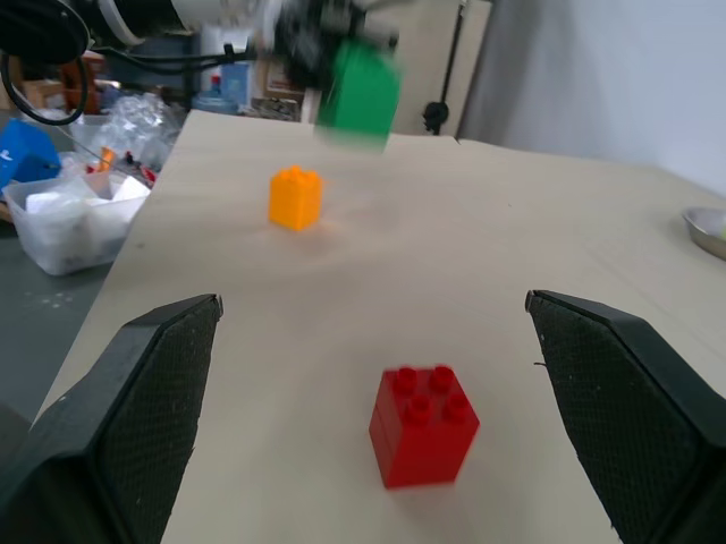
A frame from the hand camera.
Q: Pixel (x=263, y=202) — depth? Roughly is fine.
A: Approx. 41 centimeters
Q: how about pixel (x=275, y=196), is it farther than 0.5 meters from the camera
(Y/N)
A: N
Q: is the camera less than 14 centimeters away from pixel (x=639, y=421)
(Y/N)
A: Y
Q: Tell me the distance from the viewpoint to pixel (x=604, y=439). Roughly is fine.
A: Approx. 7 centimeters
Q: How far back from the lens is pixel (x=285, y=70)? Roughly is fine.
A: Approx. 27 centimeters
